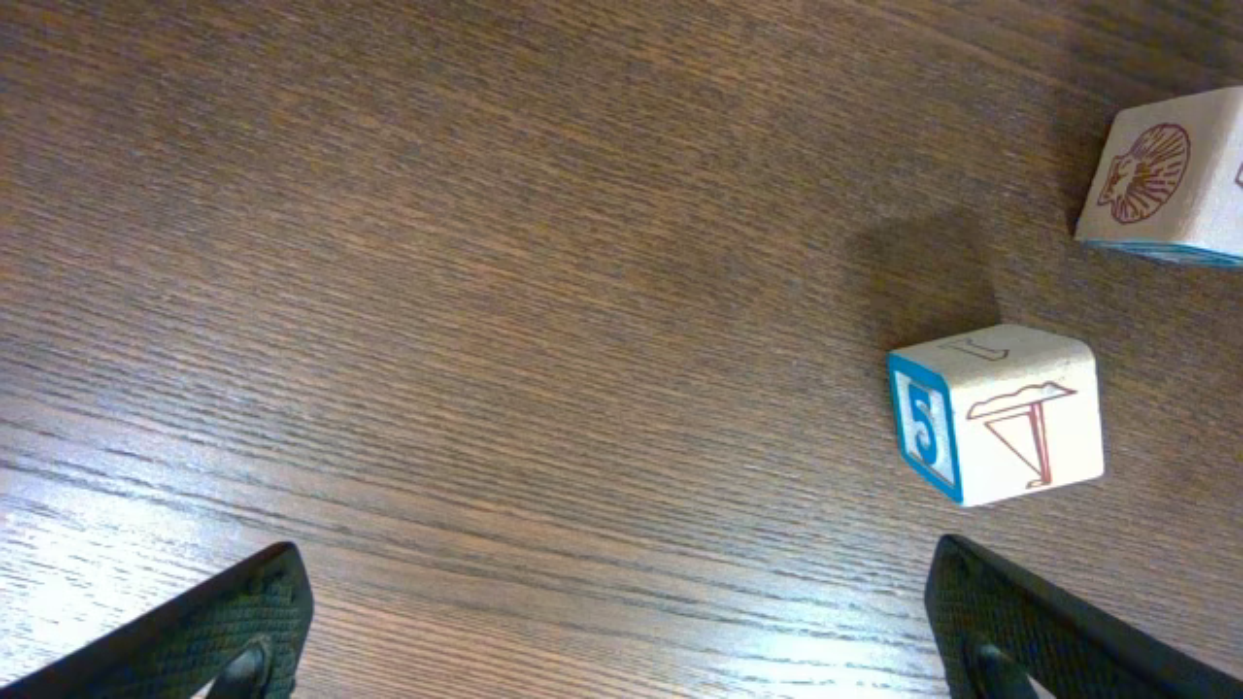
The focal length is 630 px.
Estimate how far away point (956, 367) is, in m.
0.13
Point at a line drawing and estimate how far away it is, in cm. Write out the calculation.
Pixel: (1012, 406)
Edge pixels: (967, 414), (1046, 437)
Size in pixels = sqrt((1046 - 967)^2 + (437 - 414)^2) = 82 px
True size ≈ 1.8 cm
Distance = focal length * true size / size in pixels = 630 * 1.8 / 82 = 13.8 cm
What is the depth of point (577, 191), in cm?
14.9
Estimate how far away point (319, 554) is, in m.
0.17
